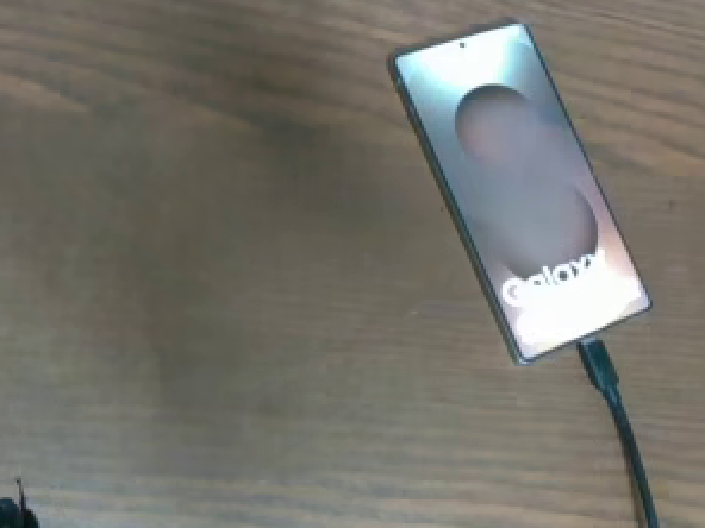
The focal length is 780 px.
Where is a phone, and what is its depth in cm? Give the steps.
Pixel: (537, 227)
Endpoints: (455, 36), (584, 336)
Size in pixels = sqrt((584 - 455)^2 + (336 - 36)^2) = 327 px
Real size: about 16.0 cm
Distance = focal length * real size / size in pixels = 780 * 16.0 / 327 = 38.2 cm
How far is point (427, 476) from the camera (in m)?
0.341
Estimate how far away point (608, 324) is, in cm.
37.6
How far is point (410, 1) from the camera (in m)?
0.391
